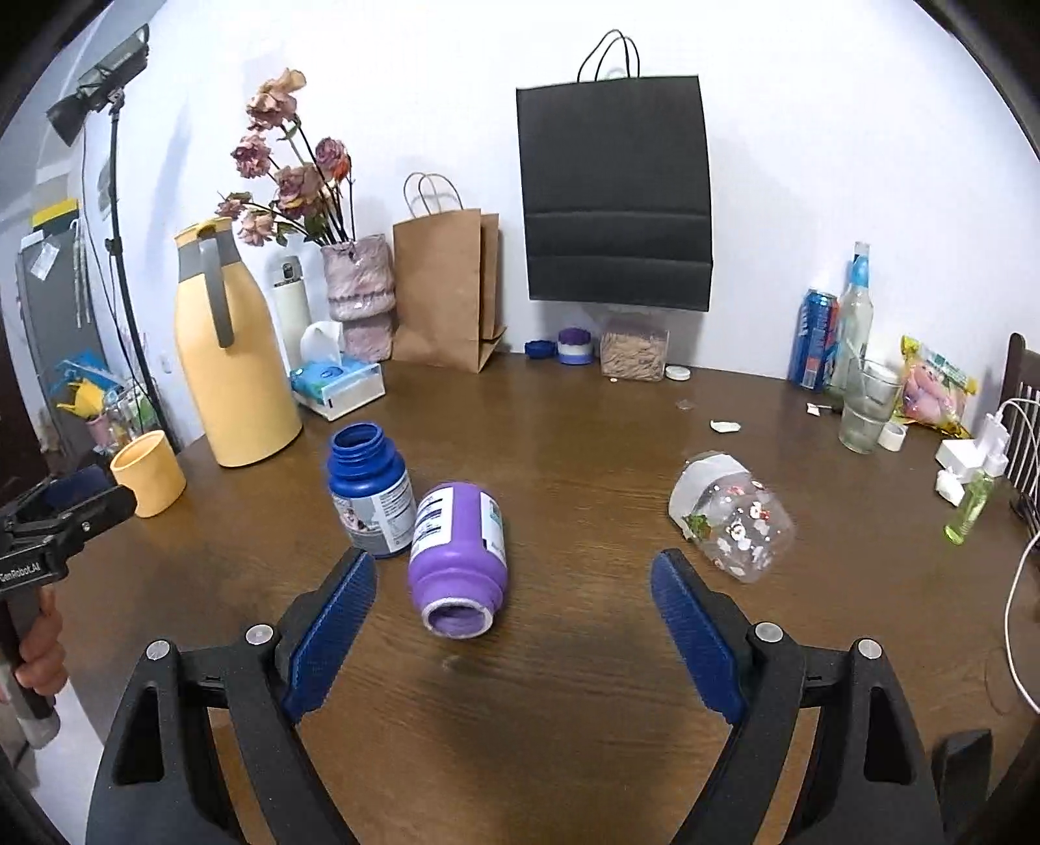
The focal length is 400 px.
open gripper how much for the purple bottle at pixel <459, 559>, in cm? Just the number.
6.0

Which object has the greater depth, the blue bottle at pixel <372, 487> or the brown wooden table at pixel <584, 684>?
blue bottle

